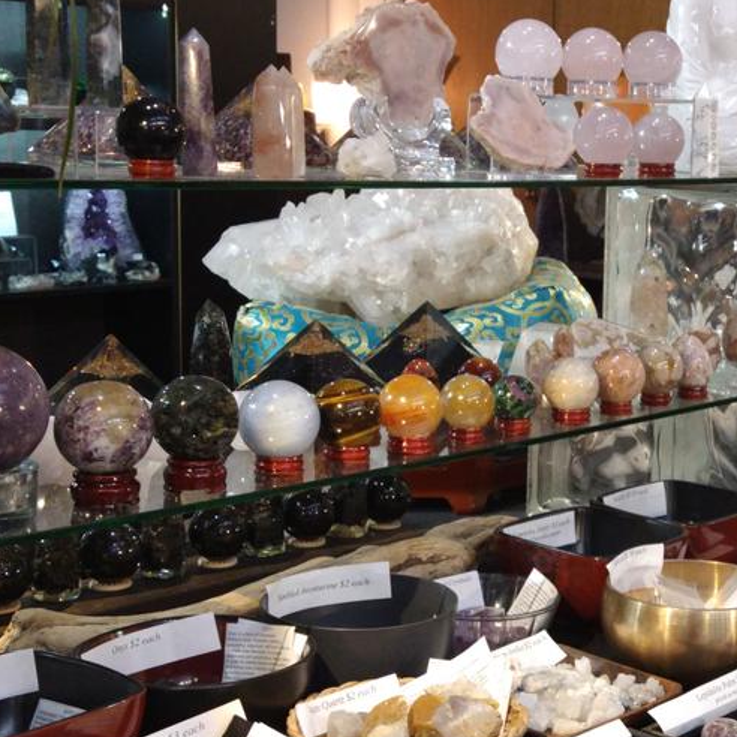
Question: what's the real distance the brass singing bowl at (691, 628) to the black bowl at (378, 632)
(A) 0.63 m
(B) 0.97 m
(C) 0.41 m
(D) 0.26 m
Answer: (D) 0.26 m

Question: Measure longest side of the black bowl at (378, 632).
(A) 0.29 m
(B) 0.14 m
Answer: (B) 0.14 m

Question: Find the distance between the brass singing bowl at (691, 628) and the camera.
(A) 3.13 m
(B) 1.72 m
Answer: (B) 1.72 m

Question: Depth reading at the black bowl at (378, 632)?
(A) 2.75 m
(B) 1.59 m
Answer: (B) 1.59 m

